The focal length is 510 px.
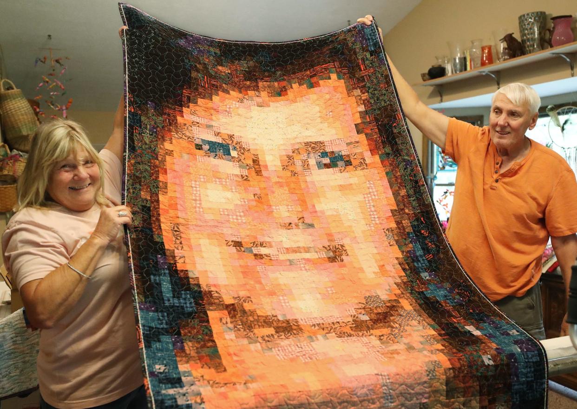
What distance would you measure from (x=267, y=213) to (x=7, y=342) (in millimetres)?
1144

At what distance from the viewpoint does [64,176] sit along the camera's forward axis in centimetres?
143

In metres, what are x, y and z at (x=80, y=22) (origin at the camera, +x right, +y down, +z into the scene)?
(-1.91, -1.66, 4.69)

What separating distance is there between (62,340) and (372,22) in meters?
1.58

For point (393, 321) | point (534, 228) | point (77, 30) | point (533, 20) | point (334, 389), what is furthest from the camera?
point (77, 30)

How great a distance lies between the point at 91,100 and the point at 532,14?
4.78 meters

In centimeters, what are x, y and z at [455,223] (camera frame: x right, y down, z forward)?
(66, 8, 201)

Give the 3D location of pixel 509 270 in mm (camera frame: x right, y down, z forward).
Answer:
(817, 244, 1896)

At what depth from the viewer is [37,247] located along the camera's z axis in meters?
1.36

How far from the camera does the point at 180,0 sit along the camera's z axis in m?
4.64

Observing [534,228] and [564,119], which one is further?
[564,119]

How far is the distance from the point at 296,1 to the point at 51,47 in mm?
2425

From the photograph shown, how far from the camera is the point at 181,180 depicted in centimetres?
157

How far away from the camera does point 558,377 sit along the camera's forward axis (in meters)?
3.29

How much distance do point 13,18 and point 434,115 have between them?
402cm

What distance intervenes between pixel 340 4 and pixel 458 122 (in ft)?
11.8

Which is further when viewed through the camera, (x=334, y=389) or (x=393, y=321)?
(x=393, y=321)

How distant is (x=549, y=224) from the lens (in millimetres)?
1855

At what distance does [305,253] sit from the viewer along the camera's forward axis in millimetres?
1554

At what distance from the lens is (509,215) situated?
6.14 ft

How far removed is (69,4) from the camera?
445 centimetres

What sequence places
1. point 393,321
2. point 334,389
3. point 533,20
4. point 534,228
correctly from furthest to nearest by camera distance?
point 533,20
point 534,228
point 393,321
point 334,389

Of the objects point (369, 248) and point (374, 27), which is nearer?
point (369, 248)
